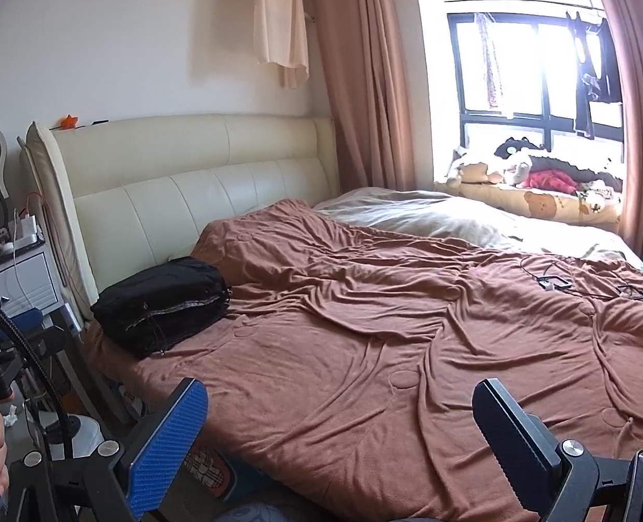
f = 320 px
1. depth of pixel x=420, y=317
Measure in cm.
59.0 centimetres
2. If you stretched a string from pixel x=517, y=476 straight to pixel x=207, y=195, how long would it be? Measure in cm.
114.5 centimetres
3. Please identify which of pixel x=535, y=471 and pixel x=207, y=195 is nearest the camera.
pixel x=535, y=471
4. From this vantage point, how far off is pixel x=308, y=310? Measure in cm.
65.7 centimetres
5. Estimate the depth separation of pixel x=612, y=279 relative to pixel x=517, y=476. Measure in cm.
52.3 centimetres
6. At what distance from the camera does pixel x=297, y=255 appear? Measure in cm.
87.8 centimetres
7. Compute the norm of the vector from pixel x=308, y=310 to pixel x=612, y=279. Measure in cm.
78.0 centimetres
